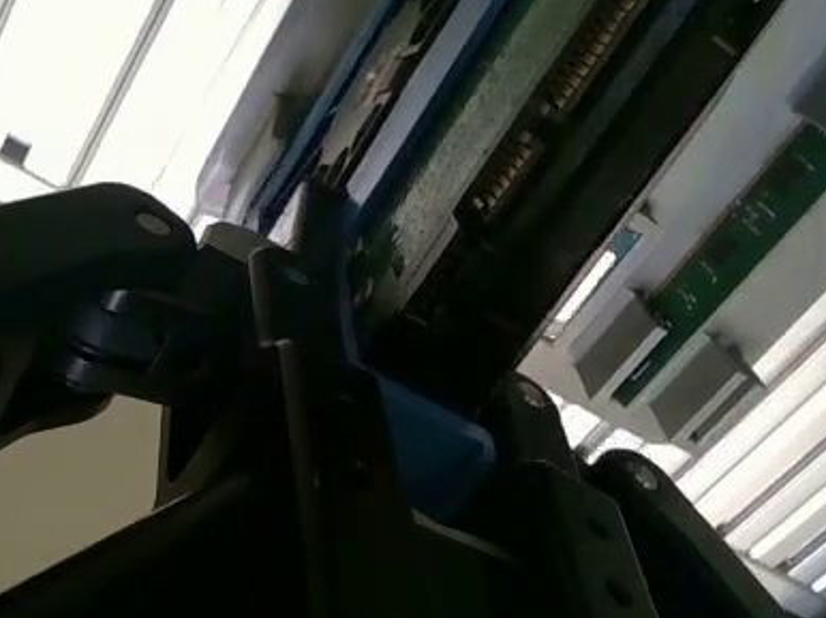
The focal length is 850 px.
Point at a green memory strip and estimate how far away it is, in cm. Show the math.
Pixel: (803, 172)
Edges: (734, 205), (775, 243)
Size in the image = √((775 - 734)² + (243 - 205)²) = 56 px
True size ≈ 1.8 cm
Depth = focal length · true size / size in the image = 850 · 1.8 / 56 = 27.3 cm
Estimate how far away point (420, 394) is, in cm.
12.6
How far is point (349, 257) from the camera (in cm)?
14.3
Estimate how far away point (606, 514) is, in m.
0.10
